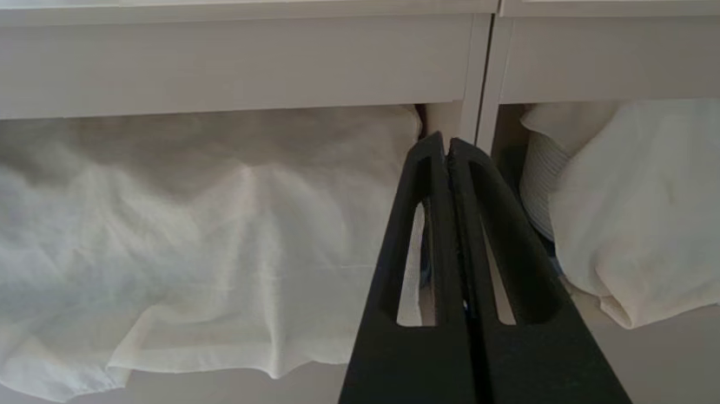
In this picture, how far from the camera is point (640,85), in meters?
0.487 m.
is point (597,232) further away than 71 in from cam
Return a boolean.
False
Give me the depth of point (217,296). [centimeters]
76.3 cm.
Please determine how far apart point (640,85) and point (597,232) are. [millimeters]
310 mm.
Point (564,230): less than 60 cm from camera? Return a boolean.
False
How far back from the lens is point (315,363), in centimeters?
81.6 cm.
